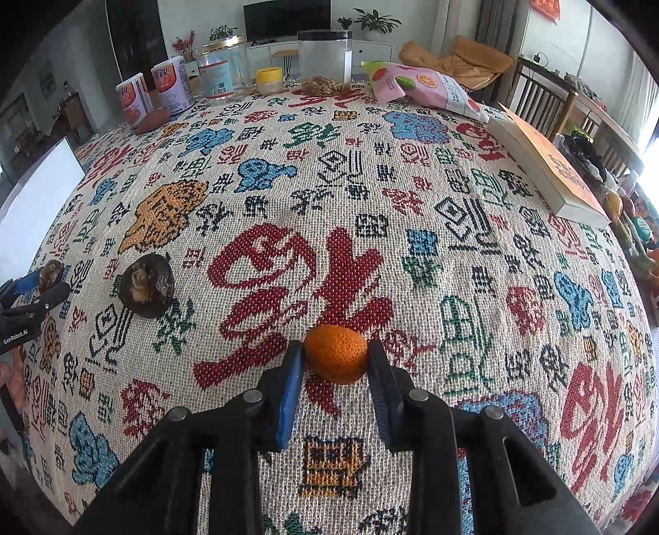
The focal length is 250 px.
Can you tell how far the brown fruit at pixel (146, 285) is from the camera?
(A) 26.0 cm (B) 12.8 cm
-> (B) 12.8 cm
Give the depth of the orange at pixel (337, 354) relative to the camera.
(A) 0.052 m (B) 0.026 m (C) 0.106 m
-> (C) 0.106 m
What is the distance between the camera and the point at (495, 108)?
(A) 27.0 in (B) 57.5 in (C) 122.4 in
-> (B) 57.5 in
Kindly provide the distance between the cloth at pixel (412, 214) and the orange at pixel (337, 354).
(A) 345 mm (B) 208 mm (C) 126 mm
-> (C) 126 mm
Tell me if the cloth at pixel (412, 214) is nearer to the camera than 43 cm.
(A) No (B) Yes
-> (B) Yes
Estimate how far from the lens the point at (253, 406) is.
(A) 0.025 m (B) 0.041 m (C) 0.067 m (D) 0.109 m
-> (C) 0.067 m
